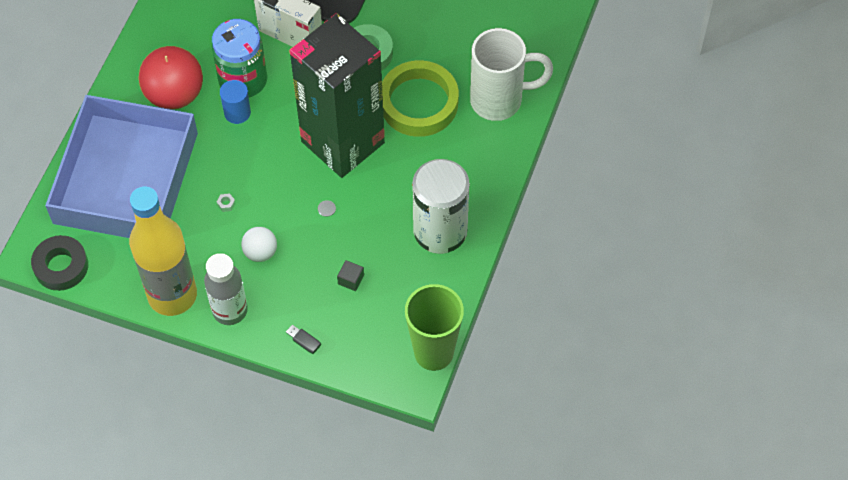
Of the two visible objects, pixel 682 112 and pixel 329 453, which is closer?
pixel 329 453

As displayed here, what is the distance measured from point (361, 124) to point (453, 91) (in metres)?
0.156

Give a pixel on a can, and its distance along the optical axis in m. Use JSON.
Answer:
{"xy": [440, 206], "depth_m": 1.964}

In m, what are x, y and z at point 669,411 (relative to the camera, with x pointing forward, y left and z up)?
(2.857, -0.413, -0.288)

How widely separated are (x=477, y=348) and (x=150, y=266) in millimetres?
1084

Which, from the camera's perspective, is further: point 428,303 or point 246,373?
point 246,373

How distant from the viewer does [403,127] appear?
7.009ft

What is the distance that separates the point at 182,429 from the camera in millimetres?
2844

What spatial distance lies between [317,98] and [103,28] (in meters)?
1.344

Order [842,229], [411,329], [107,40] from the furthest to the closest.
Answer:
[107,40] > [842,229] > [411,329]

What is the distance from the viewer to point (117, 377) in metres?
2.890

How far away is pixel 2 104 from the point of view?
124.05 inches

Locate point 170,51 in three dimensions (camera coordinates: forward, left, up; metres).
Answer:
(2.124, 0.317, 0.236)

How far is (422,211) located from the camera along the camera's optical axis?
1.988 m

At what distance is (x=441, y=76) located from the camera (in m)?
2.163

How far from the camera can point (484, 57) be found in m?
2.137

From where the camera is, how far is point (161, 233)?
6.187 feet

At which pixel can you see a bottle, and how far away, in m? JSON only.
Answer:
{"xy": [225, 290], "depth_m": 1.950}

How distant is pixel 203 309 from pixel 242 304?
0.201 ft
